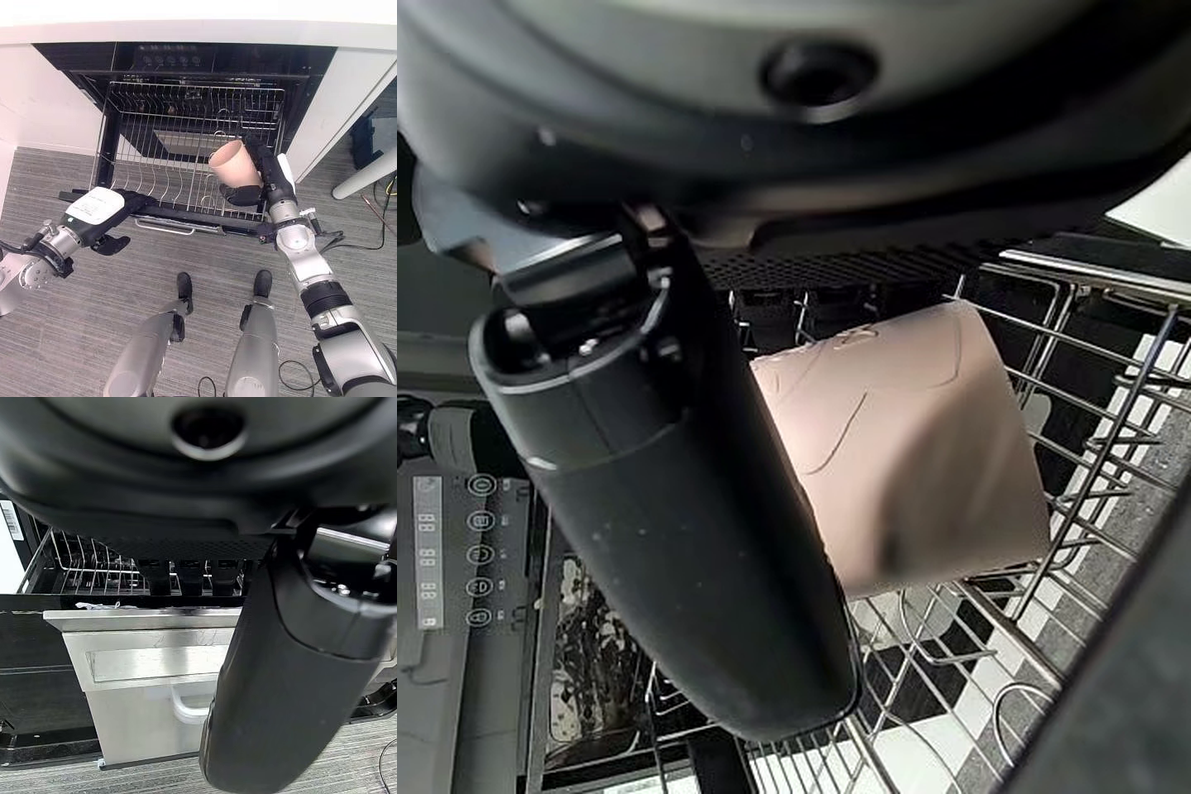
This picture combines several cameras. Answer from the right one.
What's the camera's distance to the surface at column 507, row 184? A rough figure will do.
2 in
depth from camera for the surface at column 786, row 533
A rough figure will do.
3 in
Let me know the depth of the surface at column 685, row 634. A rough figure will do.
3 in
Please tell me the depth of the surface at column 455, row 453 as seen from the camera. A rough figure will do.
10 in
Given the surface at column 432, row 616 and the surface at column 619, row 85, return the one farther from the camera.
the surface at column 432, row 616
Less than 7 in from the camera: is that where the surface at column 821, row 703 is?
yep
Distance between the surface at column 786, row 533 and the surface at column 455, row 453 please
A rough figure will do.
11 in
